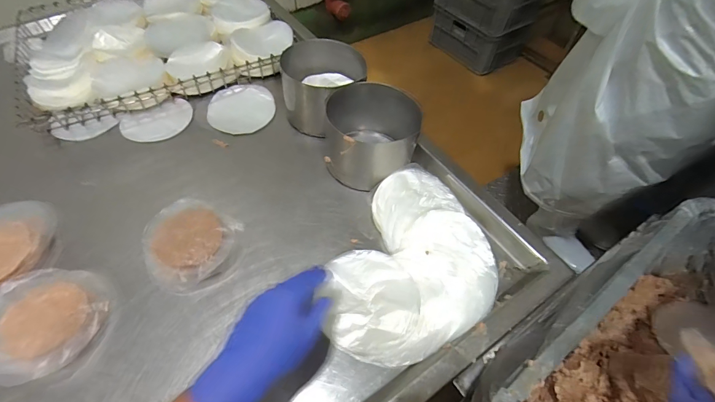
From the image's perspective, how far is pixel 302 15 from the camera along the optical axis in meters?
2.171

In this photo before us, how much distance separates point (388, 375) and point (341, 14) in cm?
227.9

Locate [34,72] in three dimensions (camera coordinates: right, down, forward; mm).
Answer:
(-640, -254, 685)

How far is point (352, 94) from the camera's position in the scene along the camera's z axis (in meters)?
0.551

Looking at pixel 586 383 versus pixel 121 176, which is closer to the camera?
pixel 586 383

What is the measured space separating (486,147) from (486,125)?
0.132m

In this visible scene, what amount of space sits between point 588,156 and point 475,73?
1.497m

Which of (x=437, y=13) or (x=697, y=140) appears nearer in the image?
(x=697, y=140)

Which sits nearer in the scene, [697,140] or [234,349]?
[234,349]

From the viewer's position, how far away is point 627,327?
558 millimetres

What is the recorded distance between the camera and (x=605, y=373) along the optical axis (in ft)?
1.492

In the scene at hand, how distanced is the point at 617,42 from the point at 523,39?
1.607 m

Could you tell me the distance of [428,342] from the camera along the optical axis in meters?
0.419

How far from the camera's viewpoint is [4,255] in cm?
45.1

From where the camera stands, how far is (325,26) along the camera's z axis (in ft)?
7.413

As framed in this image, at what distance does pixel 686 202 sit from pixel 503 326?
357mm

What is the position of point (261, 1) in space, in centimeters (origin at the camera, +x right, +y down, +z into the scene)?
(-23.9, -49.6, 86.0)

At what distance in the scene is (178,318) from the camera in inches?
17.40

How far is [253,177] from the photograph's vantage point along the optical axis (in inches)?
22.75

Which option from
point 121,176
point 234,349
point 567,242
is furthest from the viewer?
point 567,242

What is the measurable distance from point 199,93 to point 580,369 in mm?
782

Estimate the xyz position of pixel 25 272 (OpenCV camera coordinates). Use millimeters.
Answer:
(-432, 93, 450)

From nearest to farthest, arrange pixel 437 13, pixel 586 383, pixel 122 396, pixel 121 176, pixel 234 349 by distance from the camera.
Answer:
1. pixel 234 349
2. pixel 122 396
3. pixel 586 383
4. pixel 121 176
5. pixel 437 13
